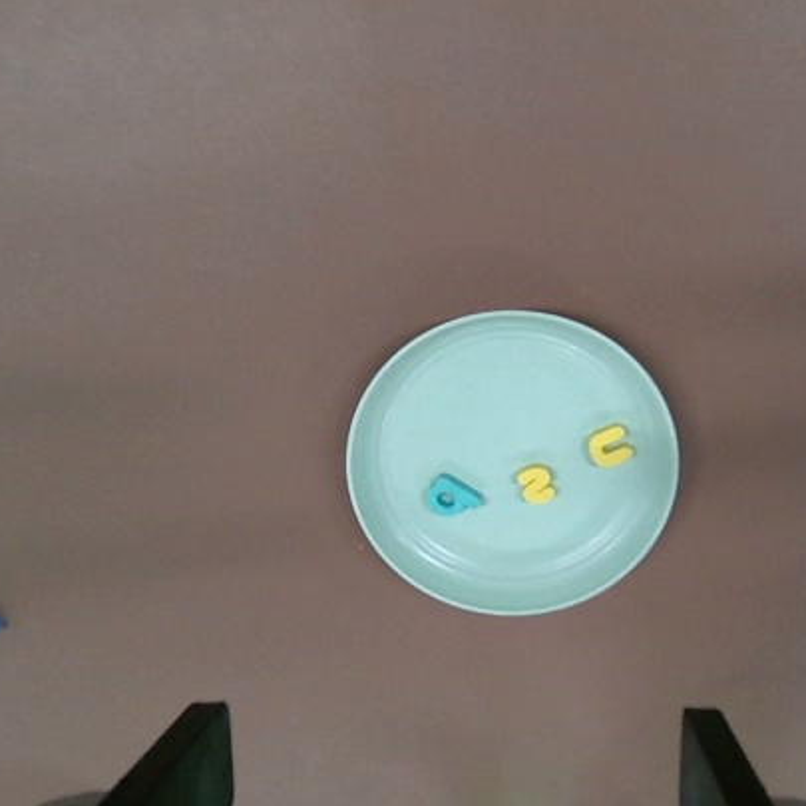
1. Robot, how far are your fingertips from the green plate near (x=470, y=393)? Answer in a sentence.
It's 31.6 cm.
